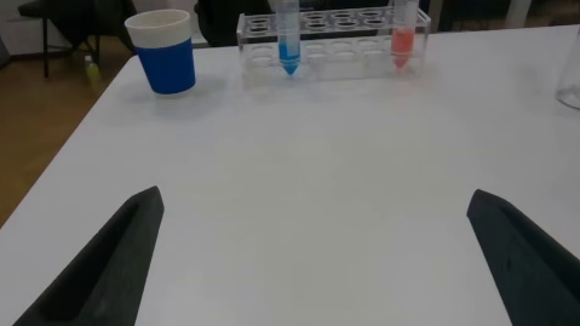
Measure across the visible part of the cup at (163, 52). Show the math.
True size: about 6.3 cm
Endpoints: (139, 55), (192, 50)
Size in the image = sqrt((192 - 139)^2 + (55 - 50)^2) = 53 px
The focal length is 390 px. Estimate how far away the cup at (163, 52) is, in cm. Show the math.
Distance = focal length * true size / size in the image = 390 * 6.3 / 53 = 46.4 cm
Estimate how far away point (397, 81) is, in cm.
50.9
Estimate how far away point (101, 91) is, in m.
2.22
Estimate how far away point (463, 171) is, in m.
0.36
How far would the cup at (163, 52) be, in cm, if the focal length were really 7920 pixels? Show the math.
Distance = focal length * true size / size in the image = 7920 * 6.3 / 53 = 941.4 cm
